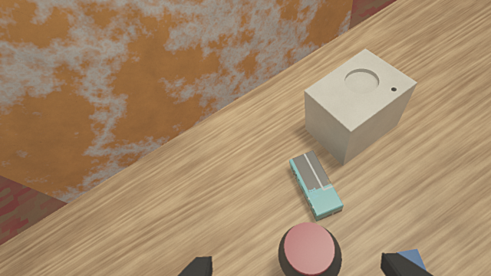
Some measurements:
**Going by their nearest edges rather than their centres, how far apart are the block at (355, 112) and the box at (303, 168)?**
approximately 0.7 inches

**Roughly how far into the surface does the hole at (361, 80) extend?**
approximately 0.2 inches

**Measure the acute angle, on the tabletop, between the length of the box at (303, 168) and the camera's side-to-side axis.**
approximately 71 deg

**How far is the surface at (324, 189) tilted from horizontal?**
approximately 0 deg

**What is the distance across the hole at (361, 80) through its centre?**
approximately 1.2 inches

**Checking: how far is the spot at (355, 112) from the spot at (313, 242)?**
approximately 4.9 inches

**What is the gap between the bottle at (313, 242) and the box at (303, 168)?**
approximately 0.7 inches

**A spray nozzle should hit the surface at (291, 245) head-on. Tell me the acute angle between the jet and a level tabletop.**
approximately 90 deg

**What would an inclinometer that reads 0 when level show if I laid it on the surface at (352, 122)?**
approximately 0 deg

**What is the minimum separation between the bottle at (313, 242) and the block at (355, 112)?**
approximately 3.3 inches

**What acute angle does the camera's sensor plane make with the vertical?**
approximately 58 deg

